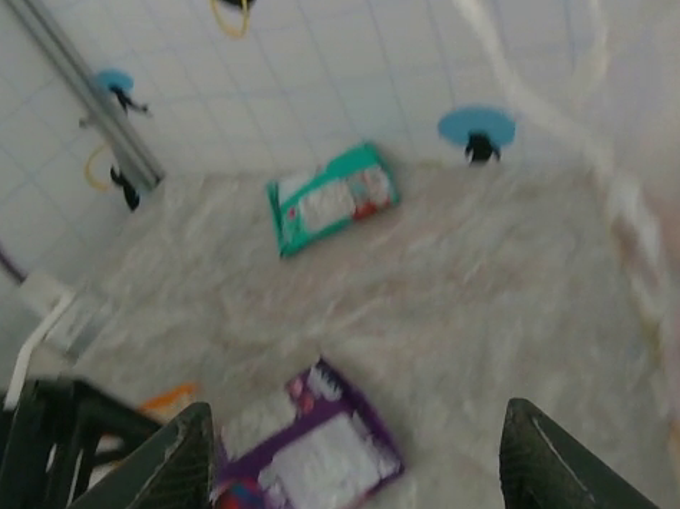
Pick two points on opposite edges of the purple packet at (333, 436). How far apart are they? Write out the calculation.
Physical size ≈ 9.6 cm
Edges: (260, 486), (374, 409)
Size in pixels = √((374 - 260)² + (486 - 409)²) = 138 px
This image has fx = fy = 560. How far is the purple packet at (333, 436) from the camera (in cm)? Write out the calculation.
Distance = focal length · physical size / size in pixels = 560 · 9.6 / 138 = 39.0 cm
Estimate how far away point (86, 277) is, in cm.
76.7
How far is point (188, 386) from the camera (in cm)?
53.0
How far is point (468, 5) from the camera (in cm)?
52.7
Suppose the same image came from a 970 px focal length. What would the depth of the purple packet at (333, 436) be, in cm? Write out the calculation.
Distance = focal length · physical size / size in pixels = 970 · 9.6 / 138 = 67.5 cm
